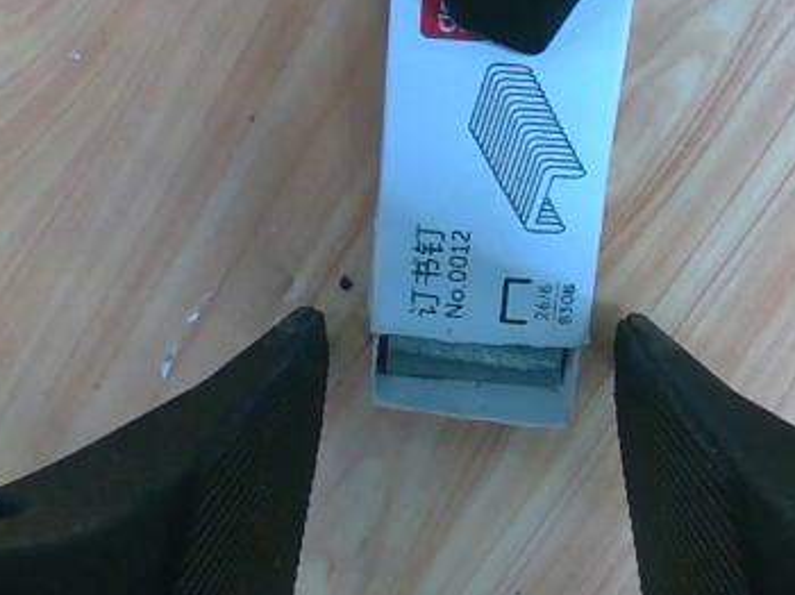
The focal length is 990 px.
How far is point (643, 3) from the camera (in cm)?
14.3
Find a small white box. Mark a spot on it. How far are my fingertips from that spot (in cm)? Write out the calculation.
Where the fingertips would meet: at (467, 327), depth ≈ 14.9 cm
Small white box: at (498, 126), depth ≈ 12.8 cm
Forward = object depth - fingertip depth = 12.8 - 14.9 = -2.1 cm
Right of the fingertips ≈ 0.4 cm
Down from the fingertips ≈ -2.9 cm
Total distance = √(forward² + right² + down²) = √((-2.1)² + 0.4² + (-2.9)²) = 3.6 cm
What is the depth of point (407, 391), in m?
0.143
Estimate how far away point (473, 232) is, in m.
0.132
